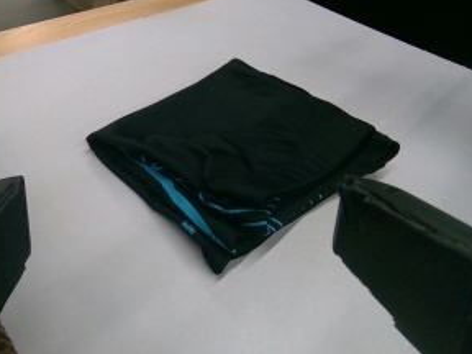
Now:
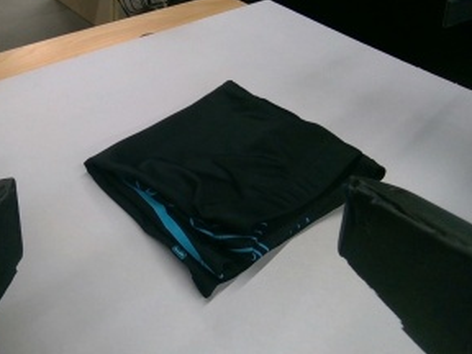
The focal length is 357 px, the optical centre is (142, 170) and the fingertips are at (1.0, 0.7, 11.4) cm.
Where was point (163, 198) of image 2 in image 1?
[171, 172]
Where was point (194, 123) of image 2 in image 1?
[201, 99]
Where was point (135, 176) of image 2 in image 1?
[140, 150]
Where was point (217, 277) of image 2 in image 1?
[229, 253]
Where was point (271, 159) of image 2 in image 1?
[281, 135]
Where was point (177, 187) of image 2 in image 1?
[186, 161]
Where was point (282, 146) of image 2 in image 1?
[293, 122]
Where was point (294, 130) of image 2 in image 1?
[304, 106]
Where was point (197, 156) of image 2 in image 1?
[205, 131]
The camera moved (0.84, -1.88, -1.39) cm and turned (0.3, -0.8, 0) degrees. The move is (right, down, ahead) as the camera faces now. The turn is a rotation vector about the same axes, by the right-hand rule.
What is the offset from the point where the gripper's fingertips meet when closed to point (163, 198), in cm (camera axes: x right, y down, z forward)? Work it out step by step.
Same point in image 1: (171, 172)
Lens distortion: small
With the camera's turn undone = (171, 172) rotated by (-0.3, 0.8, 0) degrees = (176, 174)
Shift in y = 174 - 198 = -24 px
Pixels from centre = 174 - 170 = 4 px
Depth = (focal length * move down - pixels from centre * move ahead) / shift = (357 * (-1.88) - 4 * (-1.39)) / (-24) = (-671.16 - (-5.56)) / (-24) = -665.6 / (-24) = 27.7 cm
Right of the camera = (x - centre x) * depth / focal length = (163 - 142) * 27.7 / 357 = 1.6 cm
Down from the camera = (y - centre y) * depth / focal length = (198 - 170) * 27.7 / 357 = 2.2 cm
Offset = (right, down, depth) - fingertips = (1.6, 2.2, 27.7) - (1.0, 0.7, 11.4) = (0.6, 1.5, 16.3) cm
Between the fingers? no
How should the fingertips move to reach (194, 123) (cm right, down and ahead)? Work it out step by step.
Same point in image 1: (201, 99)
Lens distortion: small
With the camera's turn undone = (201, 99) rotated by (-0.3, 0.8, 0) degrees = (206, 101)
Shift in y = 101 - 123 = -22 px
Pixels from centre = 101 - 170 = -69 px
Depth = (focal length * move down - pixels from centre * move ahead) / shift = (357 * (-1.88) - (-69) * (-1.39)) / (-22) = (-671.16 - 95.91) / (-22) = -767.07 / (-22) = 34.9 cm
Right of the camera = (x - centre x) * depth / focal length = (194 - 142) * 34.9 / 357 = 5.1 cm
Down from the camera = (y - centre y) * depth / focal length = (123 - 170) * 34.9 / 357 = -4.6 cm
Offset = (right, down, depth) - fingertips = (5.1, -4.6, 34.9) - (1.0, 0.7, 11.4) = (4.1, -5.3, 23.5) cm
Between the fingers? no
